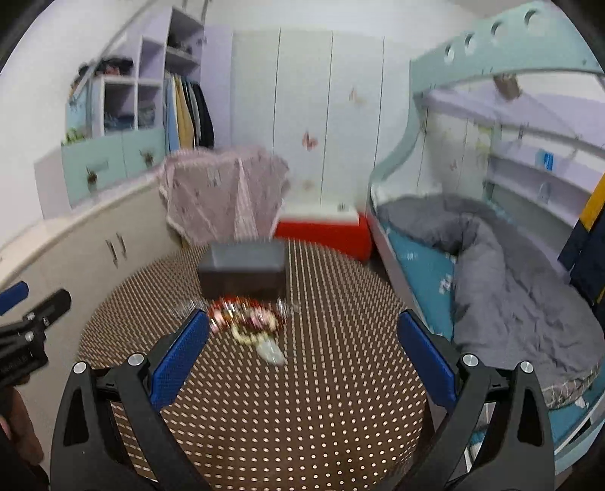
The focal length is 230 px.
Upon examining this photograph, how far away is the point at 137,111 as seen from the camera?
841 millimetres

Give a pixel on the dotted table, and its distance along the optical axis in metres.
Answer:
(302, 408), 0.208 metres

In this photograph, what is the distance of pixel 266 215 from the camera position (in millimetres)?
1449

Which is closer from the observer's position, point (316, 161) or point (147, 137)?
point (147, 137)

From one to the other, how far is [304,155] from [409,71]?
1116 mm

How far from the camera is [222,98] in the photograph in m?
1.396

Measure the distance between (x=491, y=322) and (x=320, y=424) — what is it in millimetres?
607

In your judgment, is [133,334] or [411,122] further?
[411,122]

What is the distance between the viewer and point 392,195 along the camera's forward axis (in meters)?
1.614

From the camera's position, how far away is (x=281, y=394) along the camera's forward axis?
8.83 inches

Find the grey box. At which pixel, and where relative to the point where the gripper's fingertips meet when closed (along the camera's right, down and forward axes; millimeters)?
(242, 274), offset (-89, 6, 211)

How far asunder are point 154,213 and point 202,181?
30.3cm

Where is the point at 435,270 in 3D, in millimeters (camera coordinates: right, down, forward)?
(618, 112, 947)

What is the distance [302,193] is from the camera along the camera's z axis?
1.814 metres

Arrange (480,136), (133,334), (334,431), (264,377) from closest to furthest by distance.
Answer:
1. (334,431)
2. (264,377)
3. (133,334)
4. (480,136)

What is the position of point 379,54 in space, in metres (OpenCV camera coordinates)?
(0.589, -1.444, 1.239)

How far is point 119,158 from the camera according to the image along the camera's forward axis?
0.785 meters

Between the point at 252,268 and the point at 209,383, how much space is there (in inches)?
6.95

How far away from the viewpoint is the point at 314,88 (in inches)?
56.09
